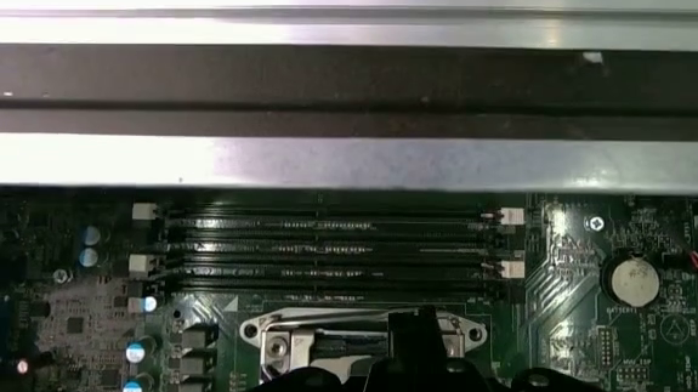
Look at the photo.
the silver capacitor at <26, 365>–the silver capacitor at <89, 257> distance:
1.8 inches
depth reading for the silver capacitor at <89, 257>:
7.7 inches
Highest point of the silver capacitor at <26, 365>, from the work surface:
1.9 inches
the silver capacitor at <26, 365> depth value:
7.4 inches
